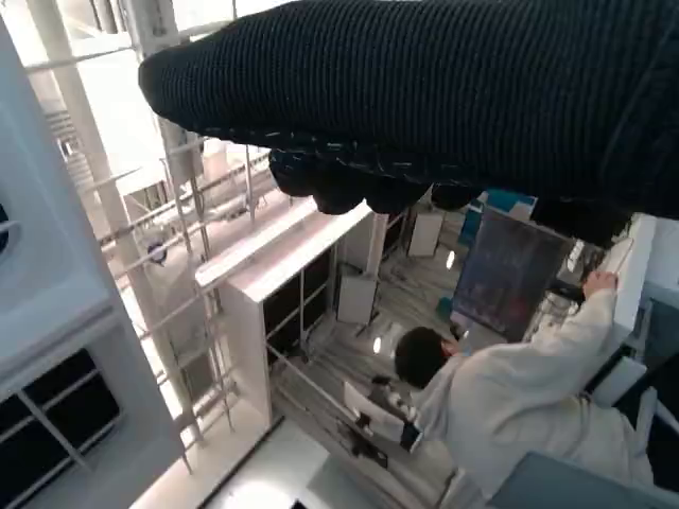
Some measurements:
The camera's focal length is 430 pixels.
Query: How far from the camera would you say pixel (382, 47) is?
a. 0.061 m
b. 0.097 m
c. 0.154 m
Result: a.
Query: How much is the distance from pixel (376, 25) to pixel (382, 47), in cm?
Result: 0.4 cm
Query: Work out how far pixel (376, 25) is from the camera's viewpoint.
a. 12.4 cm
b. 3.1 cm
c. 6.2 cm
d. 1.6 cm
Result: c.
